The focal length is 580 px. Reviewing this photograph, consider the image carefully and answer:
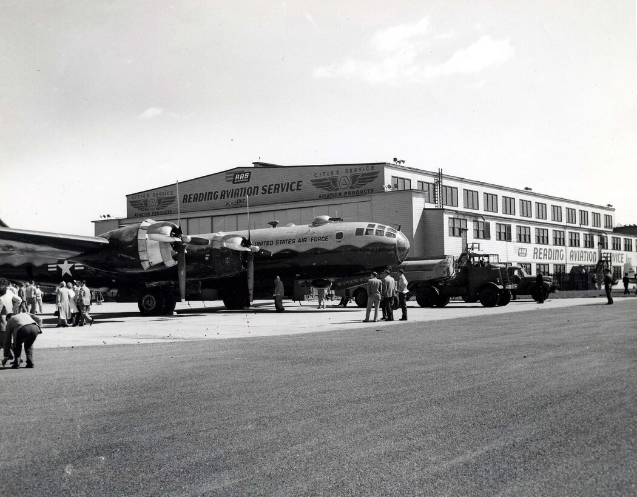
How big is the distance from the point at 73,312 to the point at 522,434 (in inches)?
732

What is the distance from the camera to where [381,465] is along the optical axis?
497cm

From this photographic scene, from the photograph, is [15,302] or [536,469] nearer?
[536,469]

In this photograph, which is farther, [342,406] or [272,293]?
[272,293]

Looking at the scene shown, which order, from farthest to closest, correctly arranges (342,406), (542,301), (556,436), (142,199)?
1. (142,199)
2. (542,301)
3. (342,406)
4. (556,436)

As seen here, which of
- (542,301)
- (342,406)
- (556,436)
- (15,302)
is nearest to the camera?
(556,436)

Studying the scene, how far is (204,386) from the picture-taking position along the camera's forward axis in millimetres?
8297

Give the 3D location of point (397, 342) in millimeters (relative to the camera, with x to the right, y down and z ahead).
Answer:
(1844, 2198, 13461)

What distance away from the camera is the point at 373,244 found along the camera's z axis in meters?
26.3

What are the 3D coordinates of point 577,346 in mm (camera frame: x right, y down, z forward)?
(5411, 2057, 12055)

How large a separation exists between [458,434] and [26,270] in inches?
1026

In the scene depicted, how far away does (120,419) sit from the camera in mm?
6504

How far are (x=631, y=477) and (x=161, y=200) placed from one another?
6346cm

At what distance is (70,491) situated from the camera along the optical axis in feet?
14.6

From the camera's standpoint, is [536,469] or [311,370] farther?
[311,370]

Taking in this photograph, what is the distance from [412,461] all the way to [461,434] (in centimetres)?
97

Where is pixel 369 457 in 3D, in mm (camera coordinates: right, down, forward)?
(460, 1875, 5184)

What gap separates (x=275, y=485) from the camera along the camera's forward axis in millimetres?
4566

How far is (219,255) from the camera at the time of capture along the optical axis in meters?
26.5

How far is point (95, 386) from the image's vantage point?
832 cm

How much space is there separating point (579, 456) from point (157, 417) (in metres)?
4.38

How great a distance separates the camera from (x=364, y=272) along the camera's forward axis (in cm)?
2678

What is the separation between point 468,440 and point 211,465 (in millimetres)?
2459
